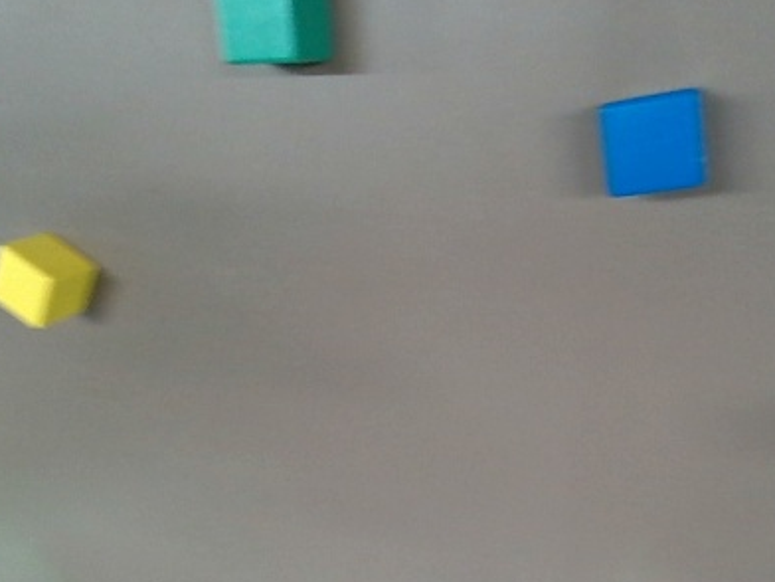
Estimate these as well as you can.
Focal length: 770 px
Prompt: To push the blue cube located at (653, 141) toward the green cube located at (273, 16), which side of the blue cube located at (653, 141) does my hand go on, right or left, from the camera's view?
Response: Right.

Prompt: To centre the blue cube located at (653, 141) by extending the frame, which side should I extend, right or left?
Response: Right.

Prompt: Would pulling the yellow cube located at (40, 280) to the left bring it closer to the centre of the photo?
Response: No.

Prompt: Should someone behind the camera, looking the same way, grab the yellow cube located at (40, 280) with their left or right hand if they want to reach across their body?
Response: Right.

